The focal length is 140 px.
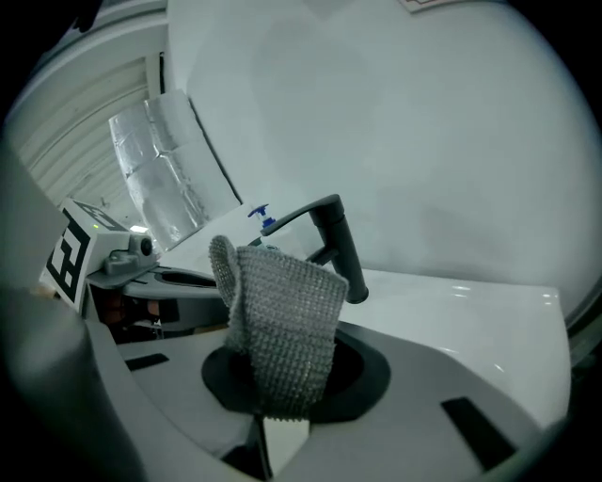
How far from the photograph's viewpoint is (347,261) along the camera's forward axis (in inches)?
7.74

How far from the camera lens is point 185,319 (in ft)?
0.269

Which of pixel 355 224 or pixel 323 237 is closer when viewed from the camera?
pixel 323 237

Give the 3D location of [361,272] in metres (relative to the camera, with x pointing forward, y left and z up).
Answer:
(0.213, -0.096, -0.050)

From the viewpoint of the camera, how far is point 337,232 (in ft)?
0.589

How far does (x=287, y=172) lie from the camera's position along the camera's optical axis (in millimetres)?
317

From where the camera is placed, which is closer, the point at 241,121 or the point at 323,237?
the point at 323,237

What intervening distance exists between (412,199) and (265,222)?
0.267 meters

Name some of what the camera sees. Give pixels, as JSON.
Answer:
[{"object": "grey knitted cloth", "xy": [283, 321]}]

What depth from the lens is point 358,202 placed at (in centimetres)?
24.3

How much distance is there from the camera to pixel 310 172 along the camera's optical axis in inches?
10.87

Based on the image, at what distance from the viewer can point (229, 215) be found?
0.489 metres

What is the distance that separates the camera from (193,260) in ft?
1.334

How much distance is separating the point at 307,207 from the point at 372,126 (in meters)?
0.153

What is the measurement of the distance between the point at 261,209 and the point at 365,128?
0.758 ft

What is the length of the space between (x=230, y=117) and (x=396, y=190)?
47.4 centimetres

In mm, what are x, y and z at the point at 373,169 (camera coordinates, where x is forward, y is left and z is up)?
(192, -112, 110)

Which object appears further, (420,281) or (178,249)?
(178,249)
